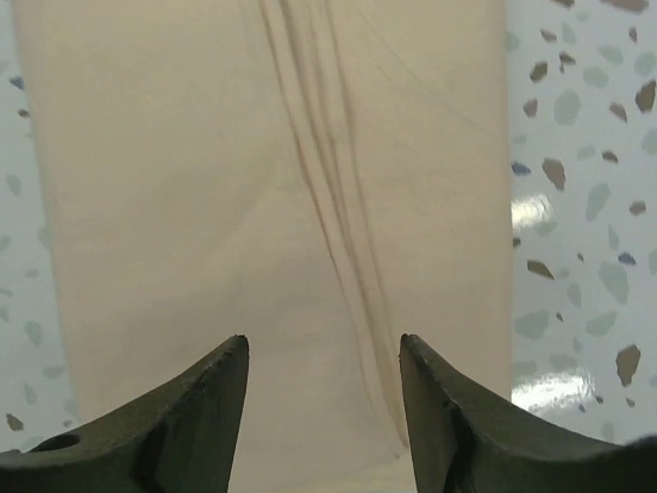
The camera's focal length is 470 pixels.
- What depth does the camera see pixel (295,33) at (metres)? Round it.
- 0.25 m
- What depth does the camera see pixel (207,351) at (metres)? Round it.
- 0.25 m
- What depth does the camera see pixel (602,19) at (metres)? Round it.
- 0.28 m
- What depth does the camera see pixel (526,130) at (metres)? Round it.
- 0.28 m
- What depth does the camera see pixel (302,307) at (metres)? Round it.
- 0.24 m
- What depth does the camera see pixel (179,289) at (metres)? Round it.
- 0.24 m
